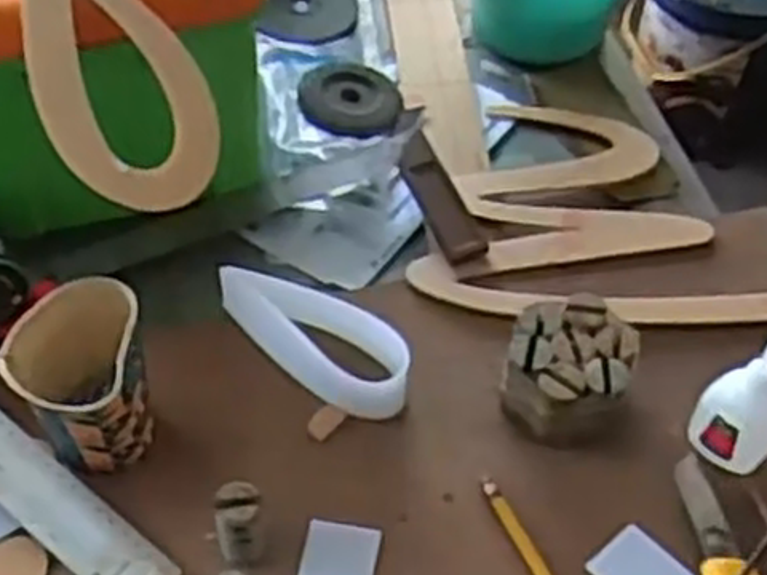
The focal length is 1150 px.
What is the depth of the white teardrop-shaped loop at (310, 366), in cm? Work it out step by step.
Edges: (220, 287), (407, 387)
Physical span: about 12.7 cm
Apparent span = sqrt((407 - 220)^2 + (387 - 287)^2) = 212 px
Depth = focal length * physical span / apparent span = 1150 * 12.7 / 212 = 68.9 cm
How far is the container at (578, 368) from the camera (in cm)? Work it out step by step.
Edges: (570, 296), (570, 443)
Physical span: about 8.5 cm
Apparent span = 443 - 296 = 147 px
Depth = focal length * physical span / apparent span = 1150 * 8.5 / 147 = 66.5 cm
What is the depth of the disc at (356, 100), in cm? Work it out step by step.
Edges: (297, 100), (403, 100)
Physical span: about 7.8 cm
Apparent span = 403 - 297 = 106 px
Depth = focal length * physical span / apparent span = 1150 * 7.8 / 106 = 84.6 cm
